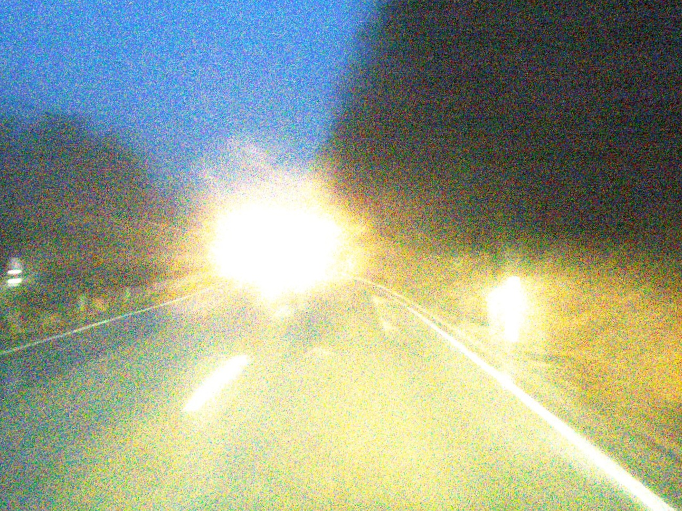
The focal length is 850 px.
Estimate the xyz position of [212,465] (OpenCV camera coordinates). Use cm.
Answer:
(-93, 145, 624)

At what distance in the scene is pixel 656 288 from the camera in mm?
14004

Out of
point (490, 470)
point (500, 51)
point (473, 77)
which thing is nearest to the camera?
point (490, 470)

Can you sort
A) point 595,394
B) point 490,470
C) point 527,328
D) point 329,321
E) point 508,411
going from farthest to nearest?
point 329,321
point 527,328
point 595,394
point 508,411
point 490,470

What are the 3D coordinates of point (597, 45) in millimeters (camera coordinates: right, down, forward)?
(5827, -4541, 19122)

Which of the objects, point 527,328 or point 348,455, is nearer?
point 348,455

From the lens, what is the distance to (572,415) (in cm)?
783

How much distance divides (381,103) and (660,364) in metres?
38.1

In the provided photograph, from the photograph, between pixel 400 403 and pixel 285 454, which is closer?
pixel 285 454

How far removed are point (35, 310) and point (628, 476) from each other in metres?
12.4

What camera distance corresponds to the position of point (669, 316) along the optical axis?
12.2m

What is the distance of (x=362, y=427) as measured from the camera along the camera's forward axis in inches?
293

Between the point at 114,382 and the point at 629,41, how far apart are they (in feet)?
45.8

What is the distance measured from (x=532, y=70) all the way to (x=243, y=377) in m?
18.7

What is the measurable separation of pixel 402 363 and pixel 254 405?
3715mm

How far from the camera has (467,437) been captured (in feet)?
23.2

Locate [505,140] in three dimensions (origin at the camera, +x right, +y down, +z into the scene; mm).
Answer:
(5807, -3858, 29798)

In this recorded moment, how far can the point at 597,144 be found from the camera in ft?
71.8

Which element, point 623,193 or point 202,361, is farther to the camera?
point 623,193

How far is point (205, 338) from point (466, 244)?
2321 centimetres

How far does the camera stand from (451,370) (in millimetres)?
10953

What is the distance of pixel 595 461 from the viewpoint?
21.0 ft

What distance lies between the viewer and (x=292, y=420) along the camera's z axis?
7.76m
